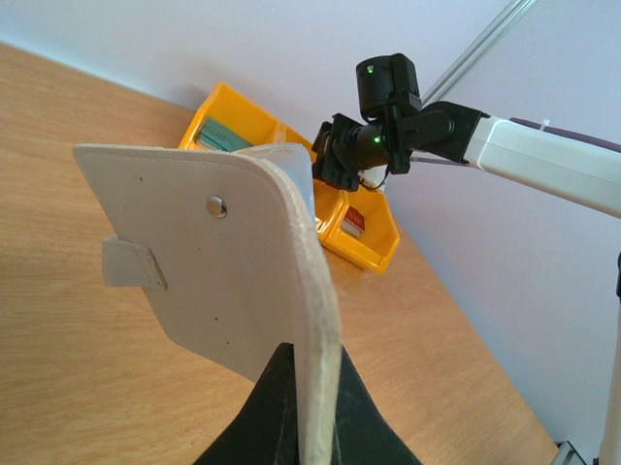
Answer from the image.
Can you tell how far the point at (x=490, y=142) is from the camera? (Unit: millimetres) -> Approx. 393 millimeters
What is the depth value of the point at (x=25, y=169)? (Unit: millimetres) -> Approx. 357 millimeters
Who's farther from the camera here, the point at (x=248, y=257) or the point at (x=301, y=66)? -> The point at (x=301, y=66)
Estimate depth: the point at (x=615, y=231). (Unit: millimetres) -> Approx. 662 millimeters
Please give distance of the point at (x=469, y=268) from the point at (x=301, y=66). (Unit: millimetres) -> Approx. 542 millimeters
